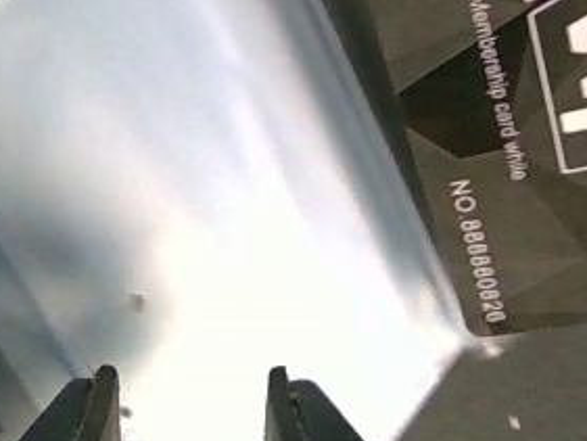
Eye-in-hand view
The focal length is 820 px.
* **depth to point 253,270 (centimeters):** 13
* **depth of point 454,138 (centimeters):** 12
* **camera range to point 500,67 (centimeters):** 11
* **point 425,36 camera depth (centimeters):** 11
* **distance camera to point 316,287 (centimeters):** 13
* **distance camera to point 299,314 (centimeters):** 13
